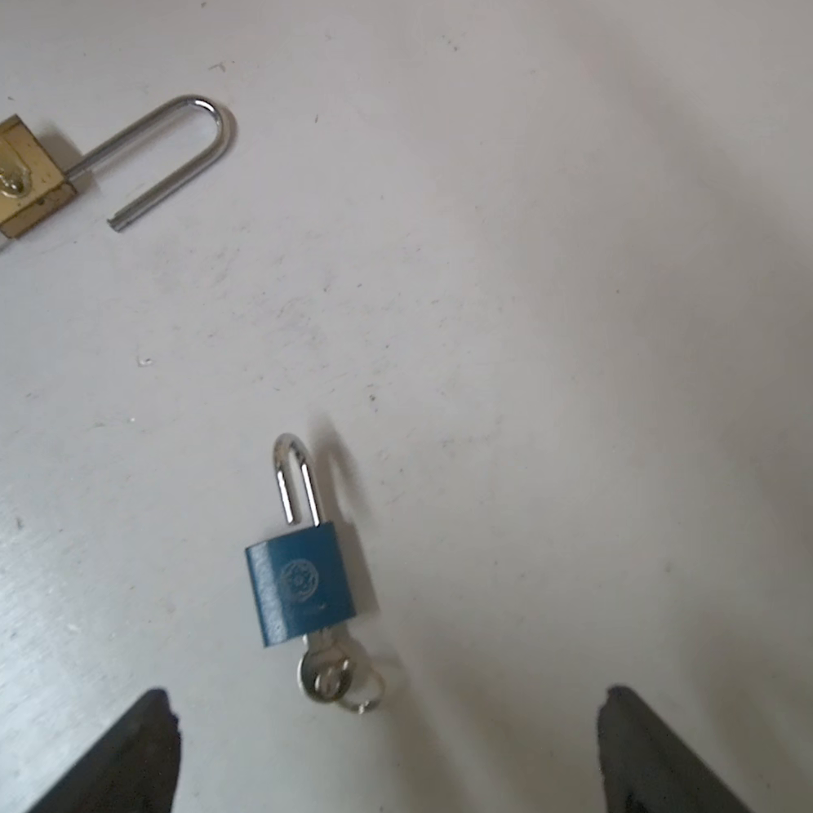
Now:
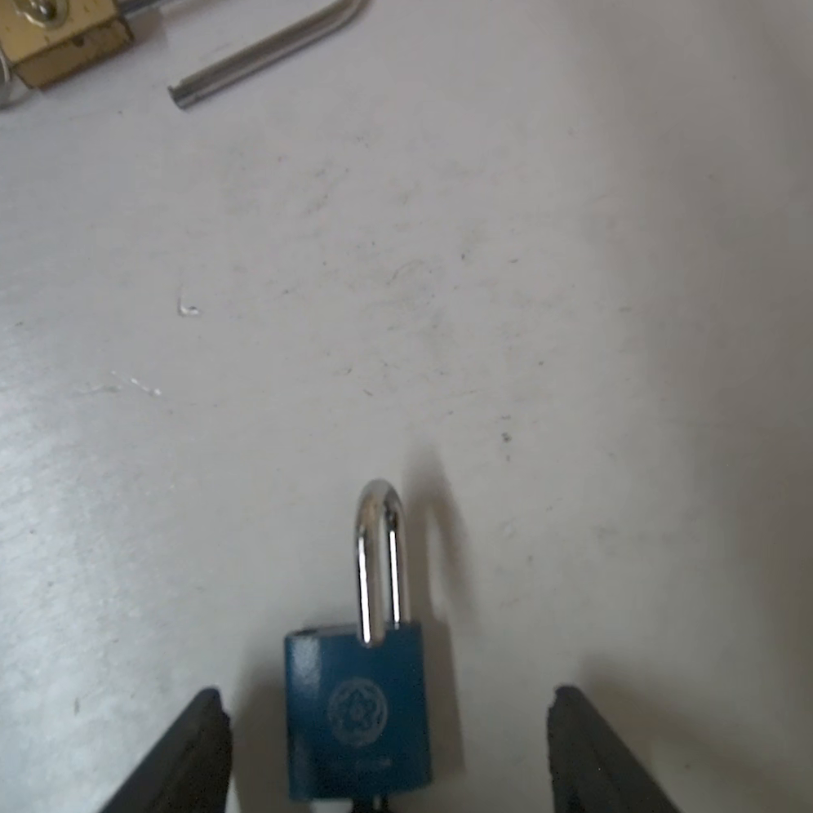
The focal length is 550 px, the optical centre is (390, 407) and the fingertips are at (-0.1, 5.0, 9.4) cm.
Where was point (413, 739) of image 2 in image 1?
[338, 589]
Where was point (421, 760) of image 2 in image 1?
[345, 601]
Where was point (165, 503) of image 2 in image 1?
[150, 490]
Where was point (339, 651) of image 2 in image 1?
[280, 547]
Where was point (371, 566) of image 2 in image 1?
[289, 485]
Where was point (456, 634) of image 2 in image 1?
[360, 528]
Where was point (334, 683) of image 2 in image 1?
[280, 566]
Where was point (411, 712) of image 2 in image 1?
[334, 572]
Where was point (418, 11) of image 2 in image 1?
[270, 138]
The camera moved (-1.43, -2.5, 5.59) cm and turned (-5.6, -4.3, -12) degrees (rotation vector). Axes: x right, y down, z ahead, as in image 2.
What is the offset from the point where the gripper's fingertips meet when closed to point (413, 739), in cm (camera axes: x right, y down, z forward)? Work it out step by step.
Same point in image 1: (338, 589)
Lens distortion: small
Corrected for the turn = (338, 589) rotated by (5.6, 4.3, 12) degrees = (350, 521)
Parallax in y = 521 − 739 = -218 px
Pixels from centre = 521 − 407 = 114 px
Depth = (focal length × move down − pixels from centre × move ahead) / parallax = (550 × (-2.5) − 114 × 5.59) / (-218) = (-1375 − 637.26) / (-218) = -2012.26 / (-218) = 9.2 cm
Right of the camera ≈ 0.4 cm
Down from the camera ≈ 5.3 cm
From the fingertips = (right, down, depth) − fingertips = (0.4, 5.3, 9.2) − (-0.1, 5.0, 9.4) = (0.5, 0.3, -0.2) cm
Between the fingers? yes
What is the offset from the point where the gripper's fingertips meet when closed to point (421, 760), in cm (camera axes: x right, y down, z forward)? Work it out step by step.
Same point in image 1: (345, 601)
Lens distortion: small
Corrected for the turn = (345, 601) rotated by (5.6, 4.3, 12) degrees = (354, 533)
Parallax in y = 533 − 760 = -227 px
Pixels from centre = 533 − 407 = 126 px
Depth = (focal length × move down − pixels from centre × move ahead) / parallax = (550 × (-2.5) − 126 × 5.59) / (-227) = (-1375 − 704.34) / (-227) = -2079.34 / (-227) = 9.2 cm
Right of the camera ≈ 0.5 cm
Down from the camera ≈ 5.5 cm
From the fingertips = (right, down, depth) − fingertips = (0.5, 5.5, 9.2) − (-0.1, 5.0, 9.4) = (0.6, 0.5, -0.2) cm
Between the fingers? yes
